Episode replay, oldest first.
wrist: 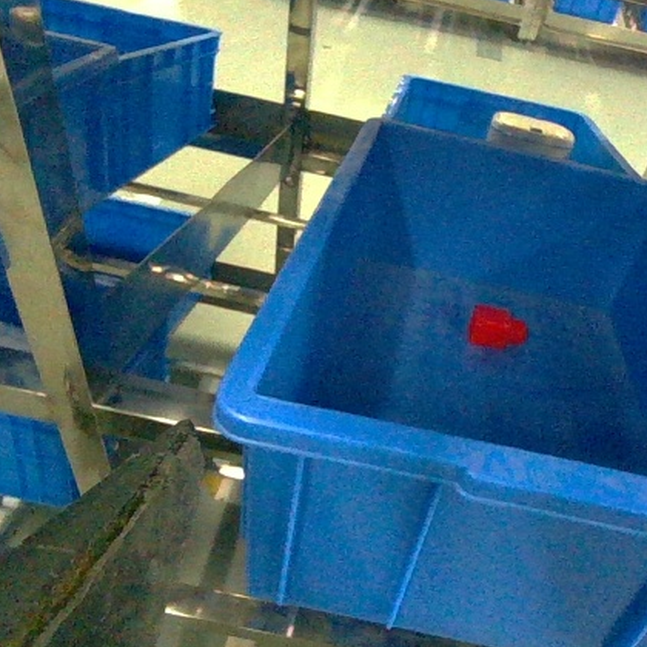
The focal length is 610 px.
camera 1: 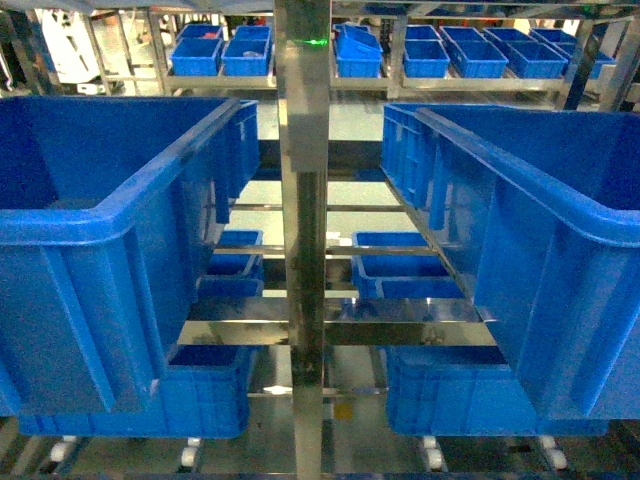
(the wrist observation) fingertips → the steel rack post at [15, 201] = 14.3 in
